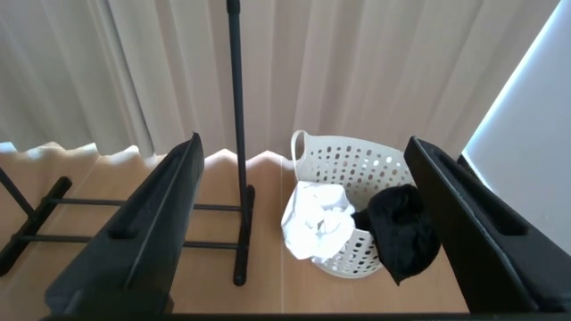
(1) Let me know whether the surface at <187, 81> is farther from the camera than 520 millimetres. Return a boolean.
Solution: true
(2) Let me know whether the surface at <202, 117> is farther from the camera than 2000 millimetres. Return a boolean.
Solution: false
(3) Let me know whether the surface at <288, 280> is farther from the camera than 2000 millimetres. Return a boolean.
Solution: false
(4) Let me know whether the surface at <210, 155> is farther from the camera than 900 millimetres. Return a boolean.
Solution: true
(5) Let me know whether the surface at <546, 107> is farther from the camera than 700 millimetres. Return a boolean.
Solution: true
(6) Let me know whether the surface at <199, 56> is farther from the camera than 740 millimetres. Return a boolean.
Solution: true
